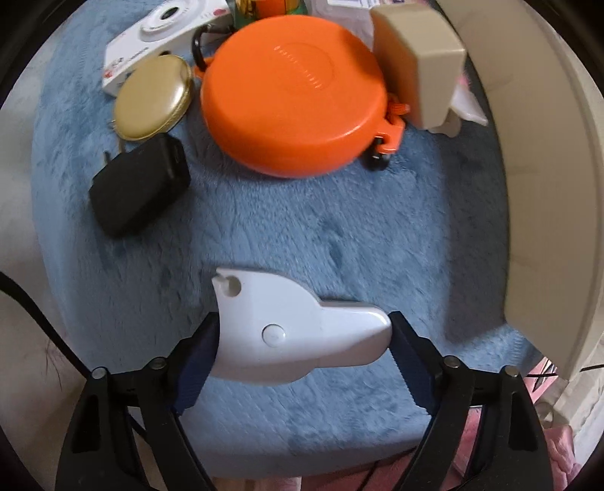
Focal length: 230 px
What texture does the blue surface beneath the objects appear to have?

The blue surface has a soft, plush texture with irregular, brushed-looking patches.

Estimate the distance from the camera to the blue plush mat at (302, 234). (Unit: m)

around 0.10 meters

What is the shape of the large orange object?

The orange object is round, with a smooth, slightly domed top.

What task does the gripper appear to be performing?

The gripper appears to be grasping a white plastic object that lies on the blue surface.

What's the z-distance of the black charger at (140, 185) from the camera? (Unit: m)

around 0.08 meters

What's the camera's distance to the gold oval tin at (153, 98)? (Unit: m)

around 0.08 meters

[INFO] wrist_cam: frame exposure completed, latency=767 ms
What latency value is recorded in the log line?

767 ms

